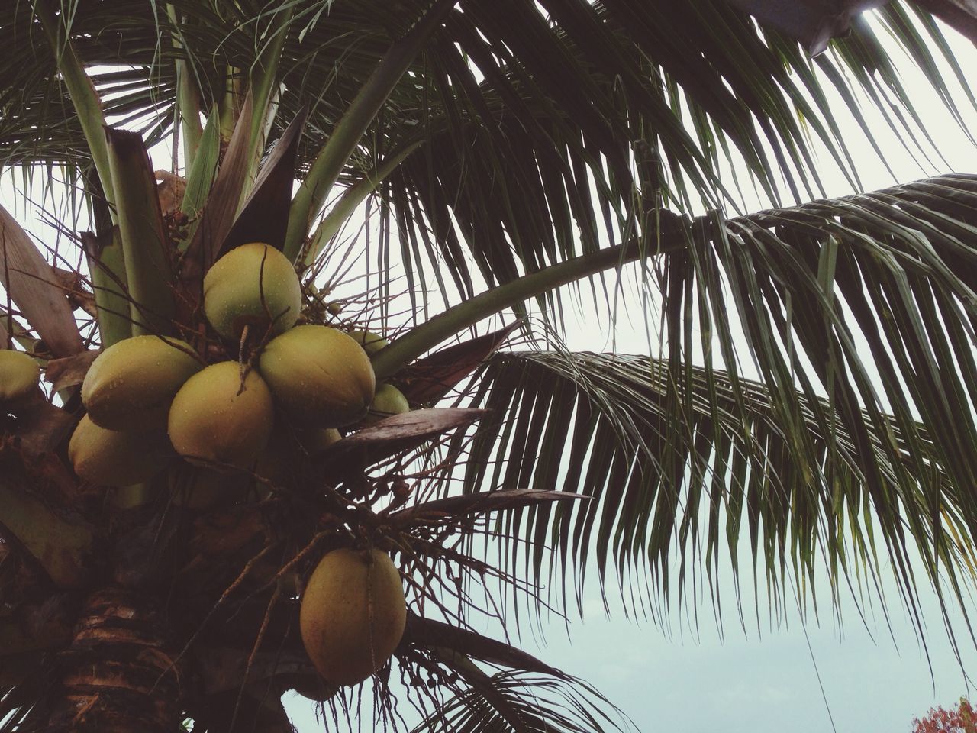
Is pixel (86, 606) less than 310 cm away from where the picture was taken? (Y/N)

Y.

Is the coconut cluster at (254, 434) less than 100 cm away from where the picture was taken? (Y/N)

N.

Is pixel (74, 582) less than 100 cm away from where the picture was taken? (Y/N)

N.

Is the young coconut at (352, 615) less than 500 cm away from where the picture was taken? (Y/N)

Y.

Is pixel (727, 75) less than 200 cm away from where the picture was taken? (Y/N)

N.

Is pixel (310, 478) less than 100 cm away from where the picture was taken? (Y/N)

N.

